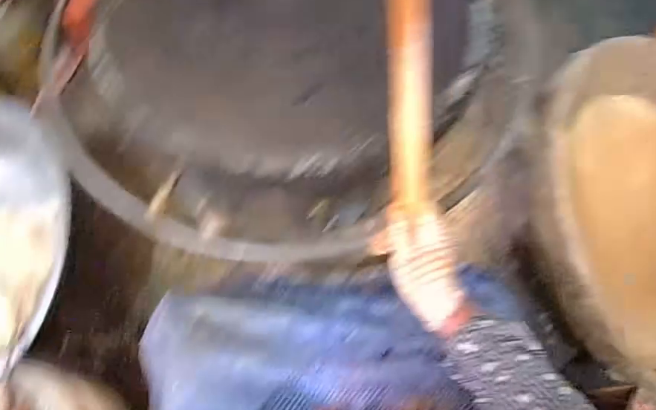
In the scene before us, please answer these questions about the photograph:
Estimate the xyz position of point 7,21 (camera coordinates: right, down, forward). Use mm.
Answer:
(-895, -497, 962)

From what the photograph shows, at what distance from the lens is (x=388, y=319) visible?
0.634m

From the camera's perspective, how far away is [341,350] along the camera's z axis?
1.885ft

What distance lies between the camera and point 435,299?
1.495 ft

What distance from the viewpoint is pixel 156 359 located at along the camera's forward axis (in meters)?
0.553

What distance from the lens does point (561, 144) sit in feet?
2.109

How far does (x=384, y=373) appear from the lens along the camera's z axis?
0.559m

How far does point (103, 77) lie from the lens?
22.66 inches

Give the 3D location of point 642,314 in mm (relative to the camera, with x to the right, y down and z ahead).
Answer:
(499, 180, 586)

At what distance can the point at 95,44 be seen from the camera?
0.605 metres

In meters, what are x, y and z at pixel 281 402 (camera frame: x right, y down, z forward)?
(-0.055, 0.236, 0.508)

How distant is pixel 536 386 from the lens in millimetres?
373
